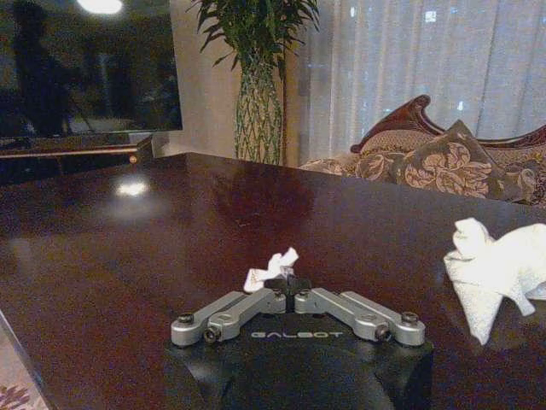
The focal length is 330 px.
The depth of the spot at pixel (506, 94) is 1.86m.
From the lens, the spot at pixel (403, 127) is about 1.65m away.
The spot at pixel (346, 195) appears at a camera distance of 0.45m.
